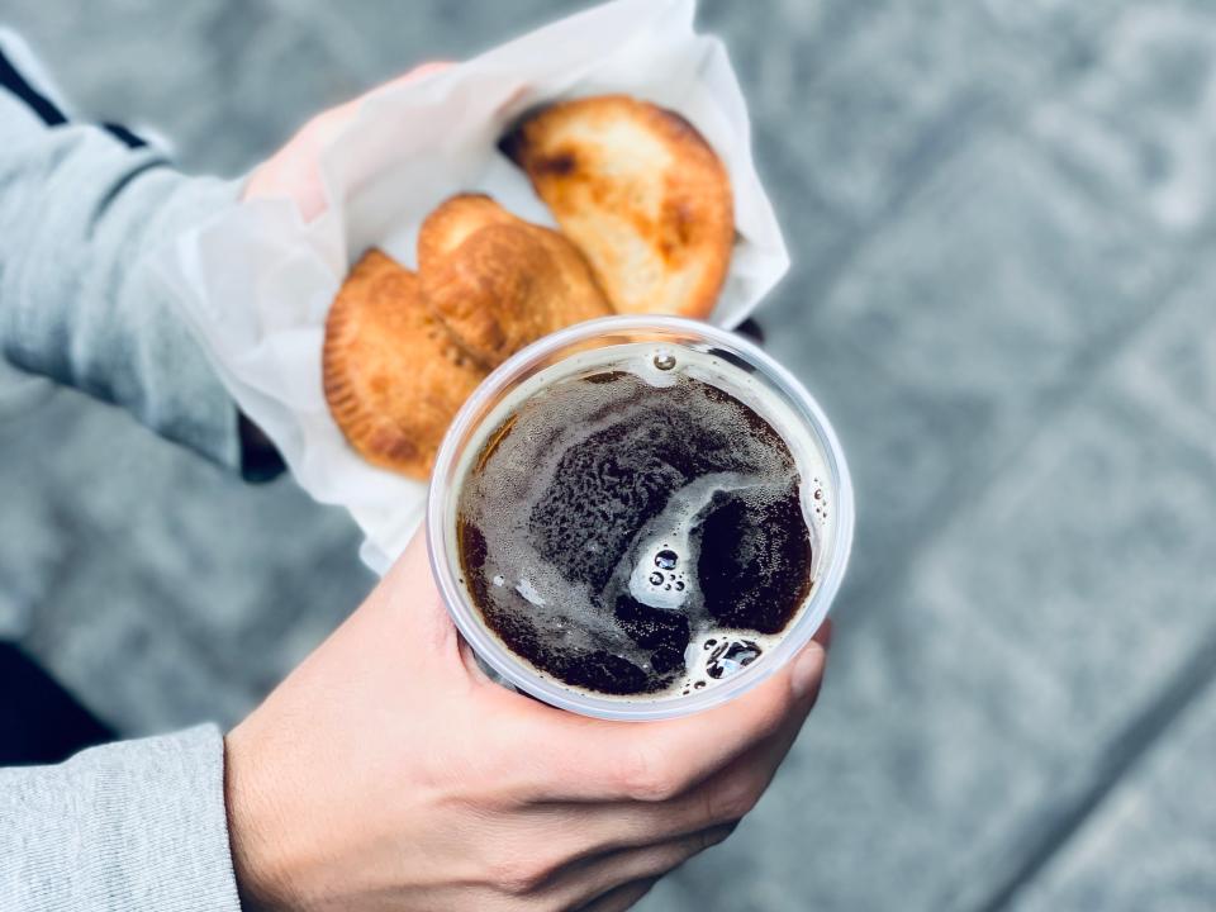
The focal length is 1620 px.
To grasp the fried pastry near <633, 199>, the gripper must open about 4.8 centimetres.
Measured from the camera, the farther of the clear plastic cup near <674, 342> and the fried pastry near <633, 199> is the fried pastry.
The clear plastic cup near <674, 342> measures 9.6 centimetres across.
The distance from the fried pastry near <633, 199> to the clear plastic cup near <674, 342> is 11.0 centimetres.
